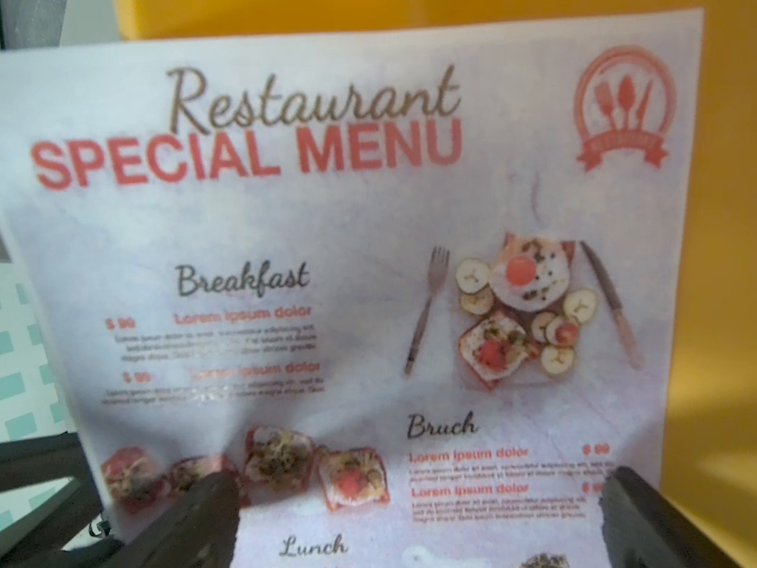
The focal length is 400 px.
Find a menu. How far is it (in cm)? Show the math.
Location: (343, 245)
Edge pixels: (51, 360), (673, 324)
Apparent size = √((673 - 51)² + (360 - 324)²) = 623 px
Real size ≈ 14.7 cm
Distance from the camera = focal length · real size / apparent size = 400 · 14.7 / 623 = 9.4 cm
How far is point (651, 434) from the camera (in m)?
0.098
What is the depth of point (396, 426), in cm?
9.9
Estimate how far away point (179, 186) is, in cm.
8.2
